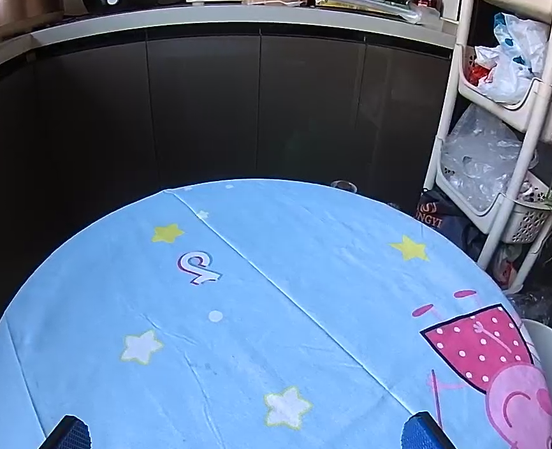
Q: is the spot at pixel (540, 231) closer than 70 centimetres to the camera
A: no
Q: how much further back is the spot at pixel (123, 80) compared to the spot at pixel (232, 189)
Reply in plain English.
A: That's about 43.6 centimetres.
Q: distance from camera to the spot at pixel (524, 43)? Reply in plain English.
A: 68.6 centimetres.
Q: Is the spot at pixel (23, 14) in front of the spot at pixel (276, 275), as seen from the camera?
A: no
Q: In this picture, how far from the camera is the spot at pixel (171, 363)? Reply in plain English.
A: The spot at pixel (171, 363) sits about 30.4 centimetres away.
